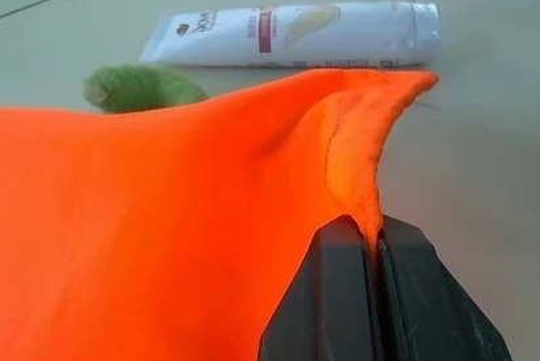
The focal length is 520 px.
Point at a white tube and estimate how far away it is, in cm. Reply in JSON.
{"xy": [345, 35], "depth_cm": 28.1}
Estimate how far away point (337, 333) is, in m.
0.065
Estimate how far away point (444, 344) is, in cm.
6.3
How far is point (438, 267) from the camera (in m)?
0.074
